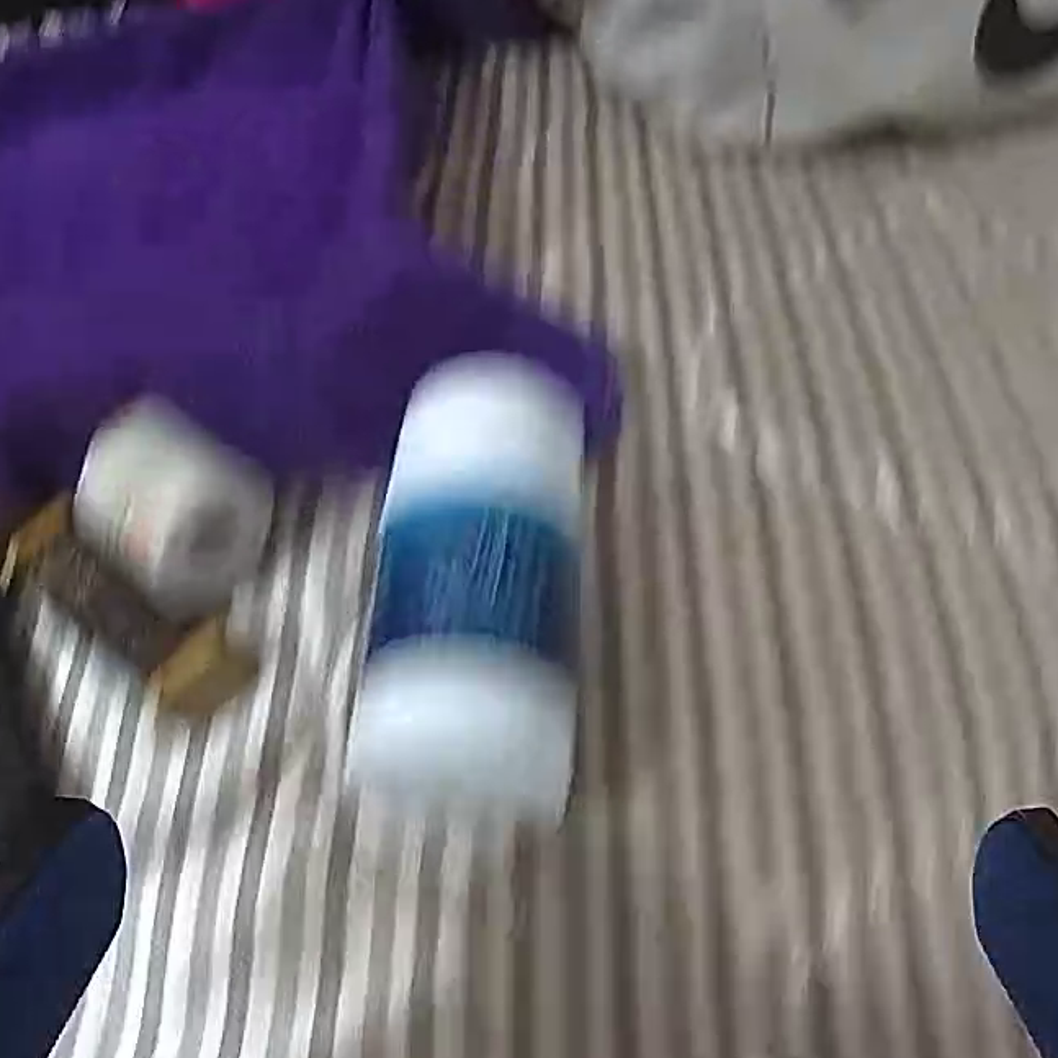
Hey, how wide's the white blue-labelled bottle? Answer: ~33 millimeters.
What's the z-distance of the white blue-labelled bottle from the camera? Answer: ~152 millimeters.
